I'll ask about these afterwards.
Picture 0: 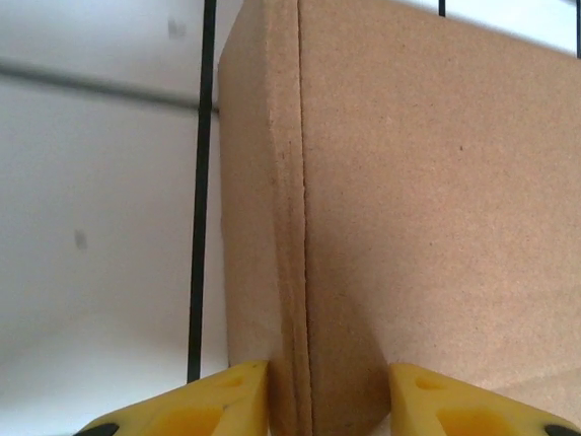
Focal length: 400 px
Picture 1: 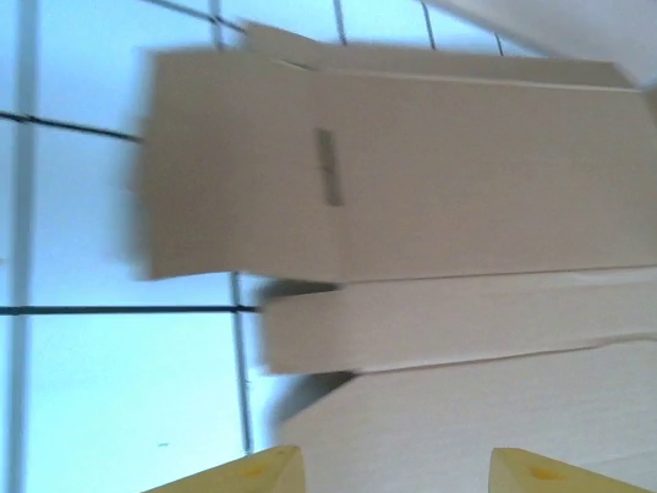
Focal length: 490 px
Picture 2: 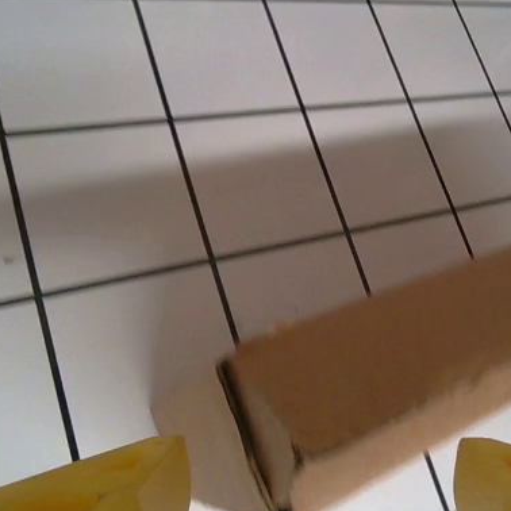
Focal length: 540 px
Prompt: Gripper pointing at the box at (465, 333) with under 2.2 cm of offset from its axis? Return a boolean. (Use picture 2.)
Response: false

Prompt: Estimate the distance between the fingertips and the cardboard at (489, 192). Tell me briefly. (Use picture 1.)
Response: About 26.5 cm from the cardboard at (489, 192).

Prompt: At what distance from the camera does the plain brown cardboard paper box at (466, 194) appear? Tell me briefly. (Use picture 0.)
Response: It's 12.1 cm away.

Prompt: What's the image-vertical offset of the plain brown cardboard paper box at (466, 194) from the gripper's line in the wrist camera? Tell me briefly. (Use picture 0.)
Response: Move 3.0 cm up.

